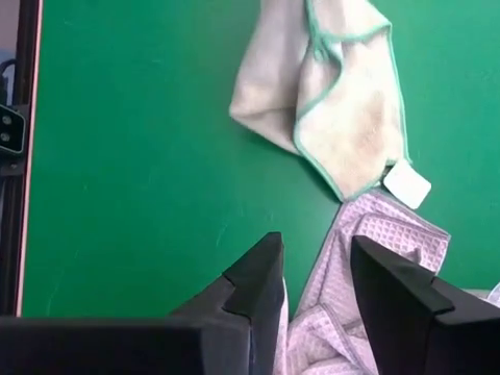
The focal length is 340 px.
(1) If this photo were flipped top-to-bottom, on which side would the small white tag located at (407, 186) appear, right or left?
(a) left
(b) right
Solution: (b) right
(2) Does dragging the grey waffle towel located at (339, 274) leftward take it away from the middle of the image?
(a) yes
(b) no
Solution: (b) no
